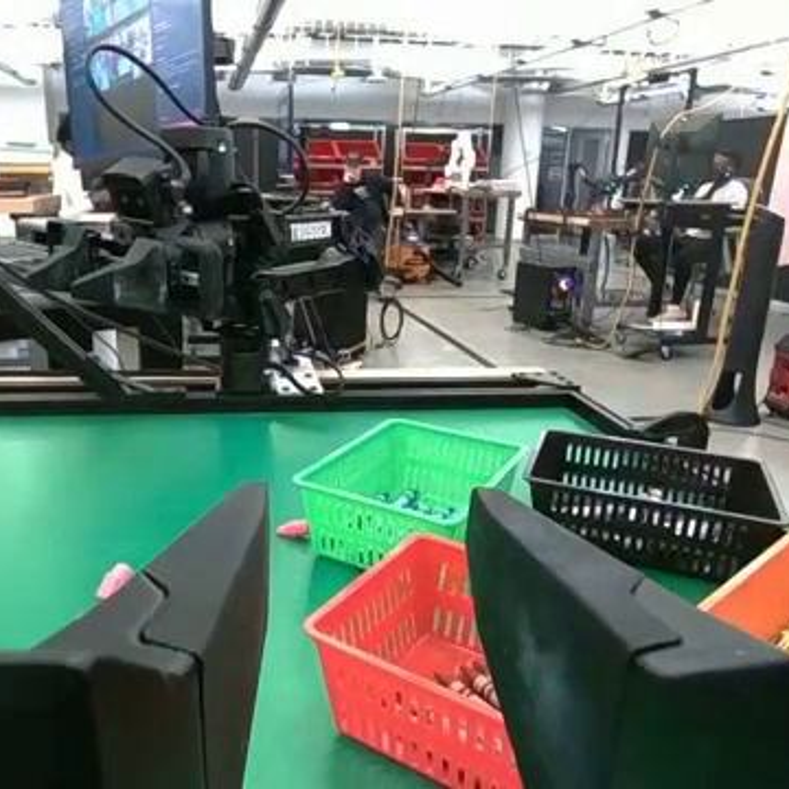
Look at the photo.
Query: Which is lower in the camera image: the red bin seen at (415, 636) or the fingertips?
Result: the red bin seen at (415, 636)
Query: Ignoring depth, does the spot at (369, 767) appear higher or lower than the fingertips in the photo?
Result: lower
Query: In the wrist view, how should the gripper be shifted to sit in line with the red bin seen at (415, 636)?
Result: 5.7 centimetres right; 23.1 centimetres down
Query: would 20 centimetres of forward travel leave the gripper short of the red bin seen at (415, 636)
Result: yes
